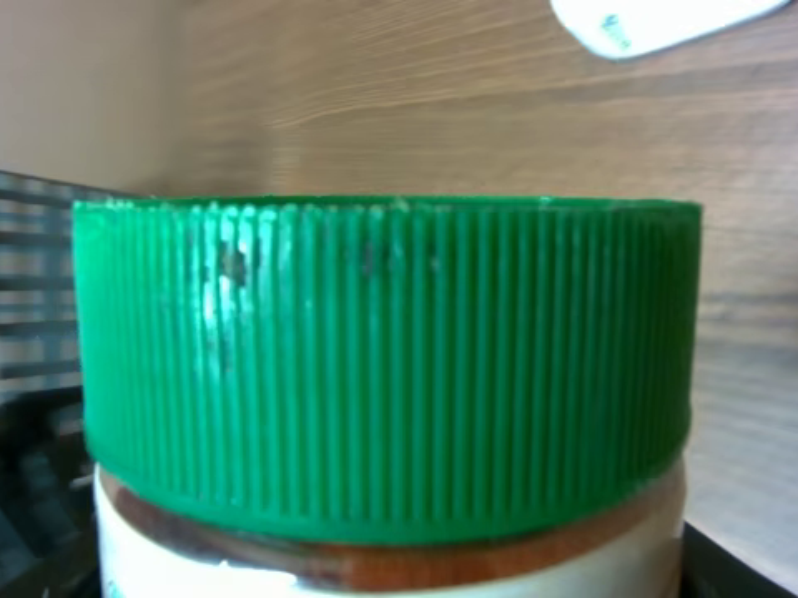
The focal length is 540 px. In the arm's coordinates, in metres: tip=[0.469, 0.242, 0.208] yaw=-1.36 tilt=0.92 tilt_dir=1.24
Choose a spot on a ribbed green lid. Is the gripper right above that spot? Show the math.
Ribbed green lid: at (389, 366)
Spot straight below the gripper: (760, 377)
Gap right in the image ≈ 0.032 m, ignoring height (the point only appears left of the landing spot because of the viewpoint)
Gap up in the image ≈ 0.029 m
Image right, in the arm's axes = (cos(yaw), sin(yaw)) = (cos(-1.36), sin(-1.36)) = (0.209, -0.978)
Image up, in the arm's axes = (-sin(yaw), cos(yaw)) = (0.978, 0.209)
Move = gap right × image right + gap up × image up = 0.032 × (0.209, -0.978) + 0.029 × (0.978, 0.209) = (0.035, -0.025) m
New position = tip + move = (0.469, 0.242) + (0.035, -0.025) = (0.504, 0.217) m
Length of the move = √(0.035² + (-0.025)²) = 0.043 m
Lined up (within 0.02 m)? 0.043 ≥ 0.02, so no
